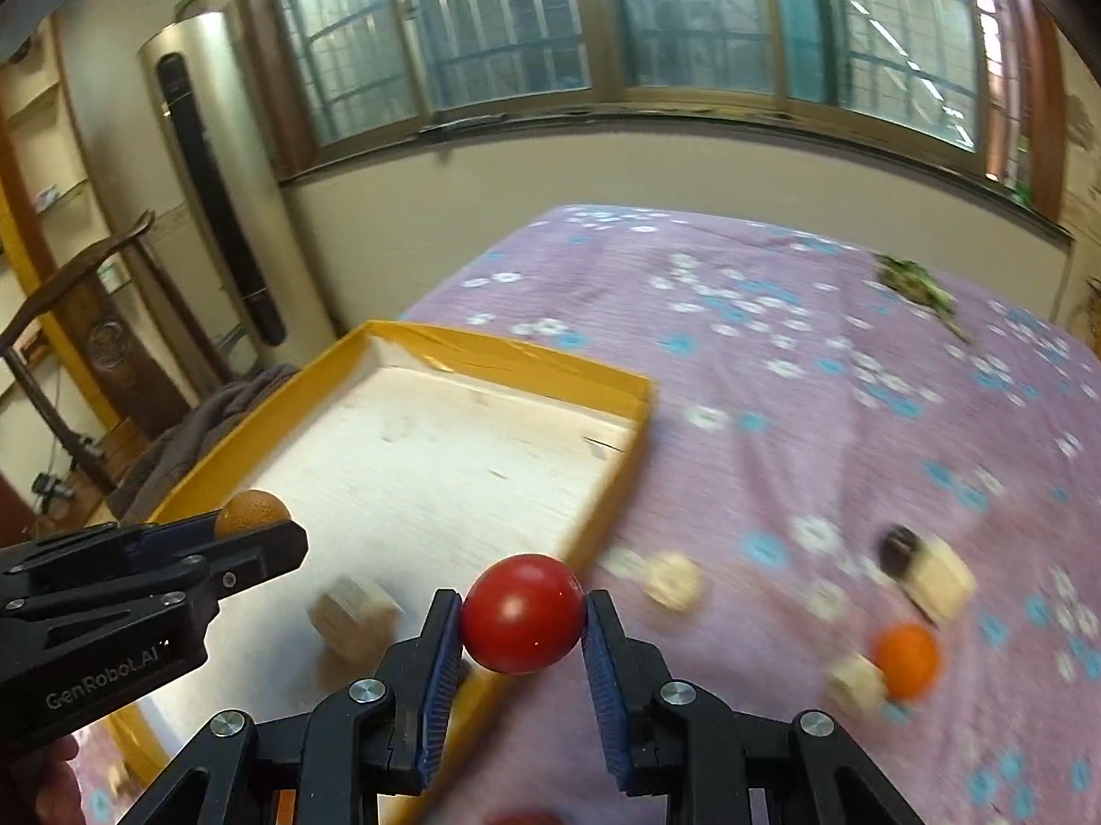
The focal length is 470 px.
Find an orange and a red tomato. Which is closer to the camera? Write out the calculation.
Orange: pixel (254, 507), depth ≈ 15.2 cm
Red tomato: pixel (522, 614), depth ≈ 10.2 cm
Depths: 10.2 < 15.2
Closer: red tomato
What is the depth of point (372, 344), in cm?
34.7
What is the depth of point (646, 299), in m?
0.388
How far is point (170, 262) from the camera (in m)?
1.356
